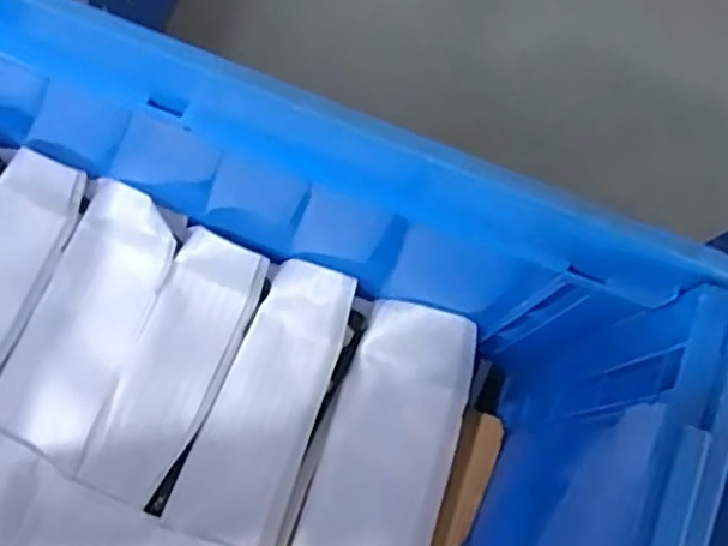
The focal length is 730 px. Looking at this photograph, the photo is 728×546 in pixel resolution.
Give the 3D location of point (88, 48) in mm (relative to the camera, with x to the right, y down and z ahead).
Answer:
(-145, -118, 376)

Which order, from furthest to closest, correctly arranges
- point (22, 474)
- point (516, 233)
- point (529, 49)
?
point (529, 49), point (22, 474), point (516, 233)

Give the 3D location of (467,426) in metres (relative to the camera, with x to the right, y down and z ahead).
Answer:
(0.087, 0.131, 0.628)

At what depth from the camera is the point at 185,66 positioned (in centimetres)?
35.3

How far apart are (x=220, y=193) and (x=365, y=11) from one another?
4.727 ft

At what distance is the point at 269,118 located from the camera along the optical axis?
0.367 meters

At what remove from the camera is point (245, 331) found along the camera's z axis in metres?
0.594

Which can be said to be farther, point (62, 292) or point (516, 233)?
point (62, 292)

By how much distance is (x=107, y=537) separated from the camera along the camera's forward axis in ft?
1.803

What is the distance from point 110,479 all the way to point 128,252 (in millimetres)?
182

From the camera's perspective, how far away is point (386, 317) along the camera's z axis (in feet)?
1.967

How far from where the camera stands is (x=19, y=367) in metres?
0.580

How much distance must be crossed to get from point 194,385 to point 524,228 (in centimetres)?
32.5

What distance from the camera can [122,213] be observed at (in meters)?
0.594

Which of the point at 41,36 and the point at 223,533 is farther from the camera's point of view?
the point at 223,533

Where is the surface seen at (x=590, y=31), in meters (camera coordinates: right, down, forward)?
(0.565, -0.604, 1.878)

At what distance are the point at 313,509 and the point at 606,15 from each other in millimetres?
1644

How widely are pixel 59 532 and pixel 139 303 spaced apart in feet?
0.612

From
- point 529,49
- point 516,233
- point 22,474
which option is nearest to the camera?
point 516,233

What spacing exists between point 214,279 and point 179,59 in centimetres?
27.0

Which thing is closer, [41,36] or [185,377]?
[41,36]

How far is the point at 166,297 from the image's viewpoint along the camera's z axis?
593 millimetres

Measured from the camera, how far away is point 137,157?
24.07 inches
